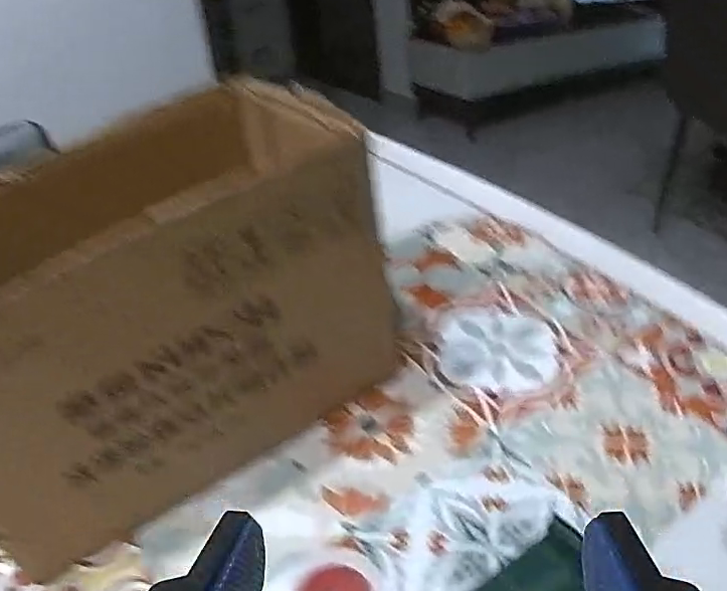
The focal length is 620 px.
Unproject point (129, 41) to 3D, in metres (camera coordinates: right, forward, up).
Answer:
(-0.521, 1.217, 0.566)

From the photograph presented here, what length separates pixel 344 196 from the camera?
0.262m

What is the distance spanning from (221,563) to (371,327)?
0.719 feet

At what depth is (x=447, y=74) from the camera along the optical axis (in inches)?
90.85

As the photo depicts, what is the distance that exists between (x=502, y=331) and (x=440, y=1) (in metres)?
2.378

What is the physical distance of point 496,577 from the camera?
0.231m

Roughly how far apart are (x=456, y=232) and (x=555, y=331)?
0.430 ft

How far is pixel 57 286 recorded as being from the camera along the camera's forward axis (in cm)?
20.5

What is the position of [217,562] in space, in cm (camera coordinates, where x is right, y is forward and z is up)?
(-2.5, 9.6, -4.4)

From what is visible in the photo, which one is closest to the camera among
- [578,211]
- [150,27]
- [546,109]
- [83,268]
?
[83,268]

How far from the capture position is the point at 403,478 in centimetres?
29.2

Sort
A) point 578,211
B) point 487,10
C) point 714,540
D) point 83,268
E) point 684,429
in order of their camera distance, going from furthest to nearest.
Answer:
point 487,10, point 578,211, point 684,429, point 714,540, point 83,268

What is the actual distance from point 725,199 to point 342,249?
6.635ft

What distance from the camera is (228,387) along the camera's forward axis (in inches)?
10.78

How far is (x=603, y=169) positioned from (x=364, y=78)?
1382 millimetres

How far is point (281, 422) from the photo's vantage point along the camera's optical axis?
0.307 metres

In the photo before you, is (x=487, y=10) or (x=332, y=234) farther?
(x=487, y=10)

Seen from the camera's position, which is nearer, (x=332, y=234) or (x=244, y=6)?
(x=332, y=234)

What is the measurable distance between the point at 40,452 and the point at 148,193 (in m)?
0.177

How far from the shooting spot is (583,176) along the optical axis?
2.054 meters

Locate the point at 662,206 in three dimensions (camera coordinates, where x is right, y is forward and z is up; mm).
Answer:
(868, 1660, 280)

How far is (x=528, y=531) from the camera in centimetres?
25.6
